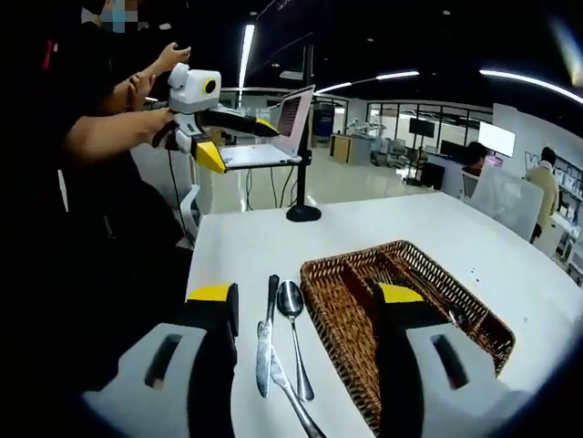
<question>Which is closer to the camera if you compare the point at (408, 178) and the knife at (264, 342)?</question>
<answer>knife at (264, 342)</answer>
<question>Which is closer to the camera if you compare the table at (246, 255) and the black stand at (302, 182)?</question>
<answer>table</answer>
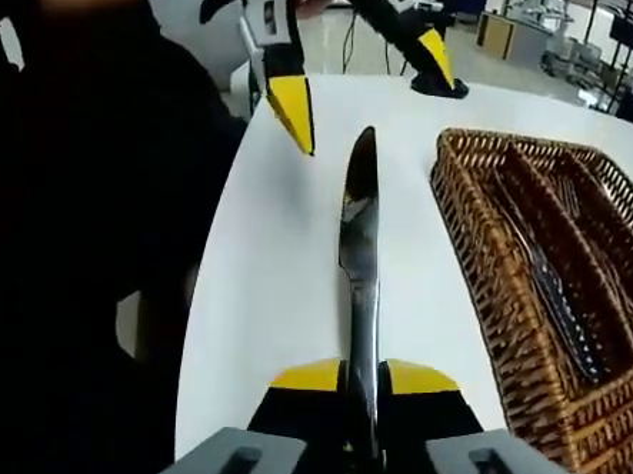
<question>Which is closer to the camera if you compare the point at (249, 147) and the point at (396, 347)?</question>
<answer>point at (396, 347)</answer>
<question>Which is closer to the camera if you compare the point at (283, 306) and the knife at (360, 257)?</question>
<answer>knife at (360, 257)</answer>
